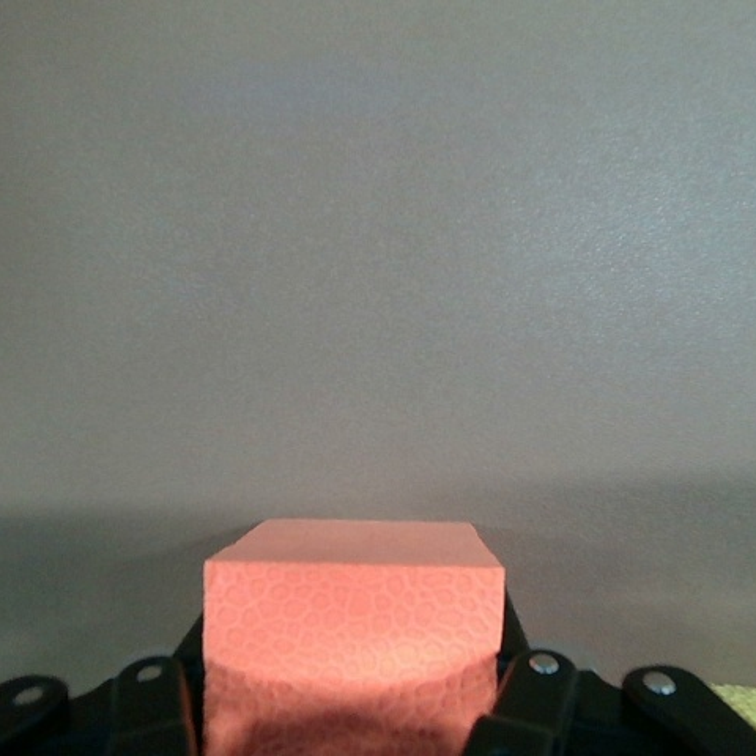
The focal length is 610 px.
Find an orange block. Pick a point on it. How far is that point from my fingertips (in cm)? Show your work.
Where the fingertips would meet: pixel (363, 602), depth ~ 16.4 cm
Orange block: pixel (353, 633), depth ~ 11.7 cm
Forward = object depth - fingertip depth = 11.7 - 16.4 = -4.7 cm
Right of the fingertips ~ 0.1 cm
Down from the fingertips ~ -1.1 cm
Straight-line distance = sqrt(forward**2 + right**2 + down**2) = sqrt((-4.7)**2 + 0.1**2 + (-1.1)**2) = 4.8 cm
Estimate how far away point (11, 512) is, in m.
0.180
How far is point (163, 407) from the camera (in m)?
0.179
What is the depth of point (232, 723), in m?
0.115
